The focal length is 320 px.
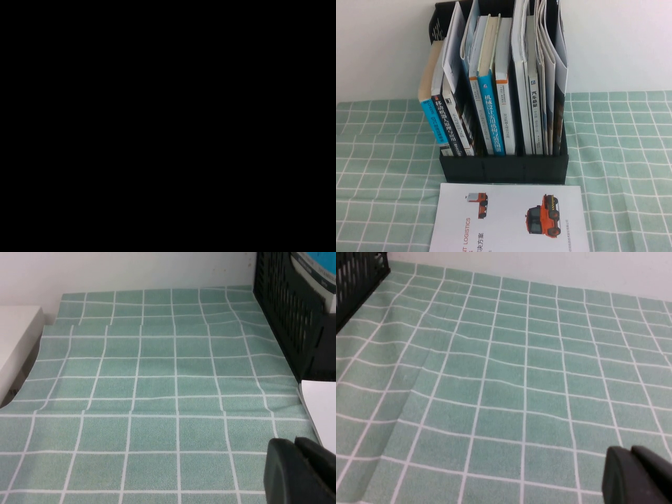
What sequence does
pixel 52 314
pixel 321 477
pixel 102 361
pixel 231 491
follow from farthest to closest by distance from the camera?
pixel 52 314
pixel 102 361
pixel 231 491
pixel 321 477

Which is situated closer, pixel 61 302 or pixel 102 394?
pixel 102 394

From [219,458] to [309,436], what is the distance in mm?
98

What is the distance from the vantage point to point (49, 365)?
45.0 cm

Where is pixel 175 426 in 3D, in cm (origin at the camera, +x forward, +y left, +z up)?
(35.1, -0.8, -5.0)

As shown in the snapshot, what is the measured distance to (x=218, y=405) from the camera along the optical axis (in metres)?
0.38

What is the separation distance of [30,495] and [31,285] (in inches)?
17.95

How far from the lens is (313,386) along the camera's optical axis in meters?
0.38

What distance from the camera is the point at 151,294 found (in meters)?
0.61

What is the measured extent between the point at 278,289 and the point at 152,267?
240mm

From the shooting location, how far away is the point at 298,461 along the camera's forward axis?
0.309ft

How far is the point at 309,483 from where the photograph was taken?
0.08m

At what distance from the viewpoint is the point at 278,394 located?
38.7 cm

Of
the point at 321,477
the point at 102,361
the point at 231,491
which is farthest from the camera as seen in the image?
the point at 102,361

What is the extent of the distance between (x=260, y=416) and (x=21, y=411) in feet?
0.89

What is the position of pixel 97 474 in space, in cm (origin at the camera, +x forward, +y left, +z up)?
(30.7, 6.8, -9.0)

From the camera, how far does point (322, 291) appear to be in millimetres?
340

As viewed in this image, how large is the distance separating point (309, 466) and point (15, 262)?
0.64 m

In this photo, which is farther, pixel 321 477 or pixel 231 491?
pixel 231 491

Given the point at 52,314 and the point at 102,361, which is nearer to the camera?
the point at 102,361

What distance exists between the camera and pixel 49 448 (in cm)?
33.2

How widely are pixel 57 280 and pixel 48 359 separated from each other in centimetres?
22.6

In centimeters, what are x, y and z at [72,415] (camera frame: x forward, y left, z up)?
(36.6, 11.0, -3.9)
